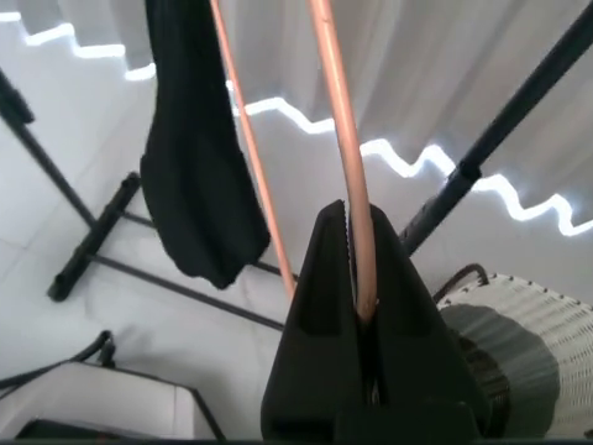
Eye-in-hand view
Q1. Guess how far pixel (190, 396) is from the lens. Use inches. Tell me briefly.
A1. From the viewpoint of this photo, pixel (190, 396) is 29.4in away.

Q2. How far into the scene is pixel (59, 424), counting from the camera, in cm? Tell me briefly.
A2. The camera is separated from pixel (59, 424) by 71.1cm.

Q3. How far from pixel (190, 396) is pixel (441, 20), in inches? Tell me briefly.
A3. The actual distance between pixel (441, 20) and pixel (190, 396) is close to 39.4in.

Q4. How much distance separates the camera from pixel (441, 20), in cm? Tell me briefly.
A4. From the viewpoint of this photo, pixel (441, 20) is 94.6cm away.

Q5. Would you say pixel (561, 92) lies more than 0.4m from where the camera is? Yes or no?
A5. yes

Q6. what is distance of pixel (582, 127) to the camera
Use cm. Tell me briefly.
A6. The distance between the lens and pixel (582, 127) is 102.9cm.

